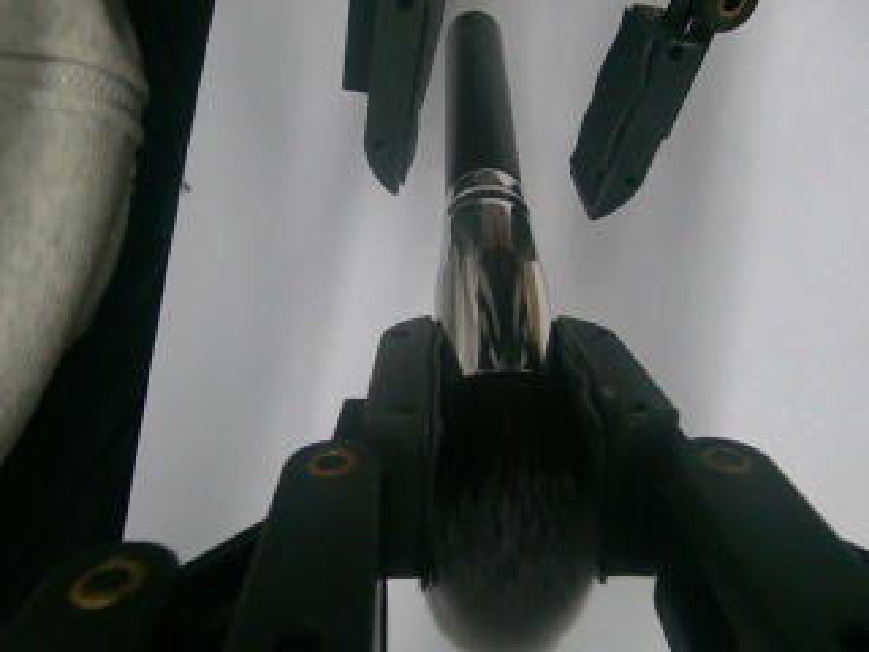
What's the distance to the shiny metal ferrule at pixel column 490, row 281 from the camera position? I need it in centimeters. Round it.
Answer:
about 9 centimetres
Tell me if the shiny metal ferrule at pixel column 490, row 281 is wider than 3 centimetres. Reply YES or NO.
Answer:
NO
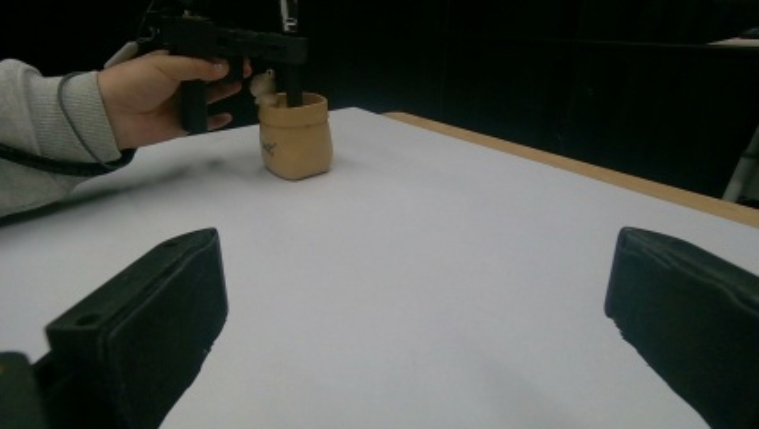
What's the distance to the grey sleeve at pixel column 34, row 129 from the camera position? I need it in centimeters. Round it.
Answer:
about 31 centimetres
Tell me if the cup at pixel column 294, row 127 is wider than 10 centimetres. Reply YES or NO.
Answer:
NO
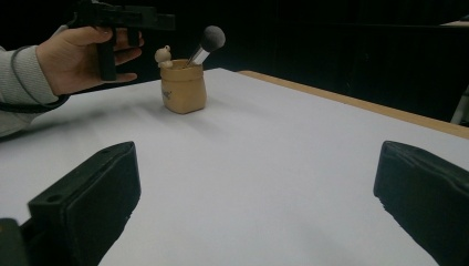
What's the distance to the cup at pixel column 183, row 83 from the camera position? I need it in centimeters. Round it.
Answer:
about 39 centimetres
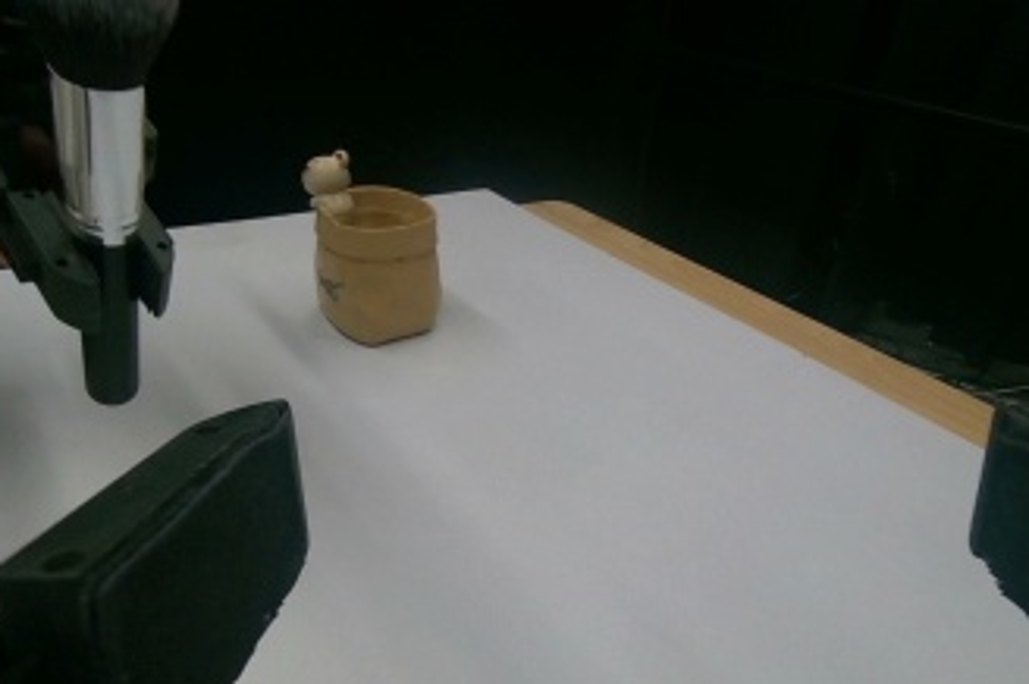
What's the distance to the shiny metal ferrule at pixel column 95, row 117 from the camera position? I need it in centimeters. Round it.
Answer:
about 19 centimetres
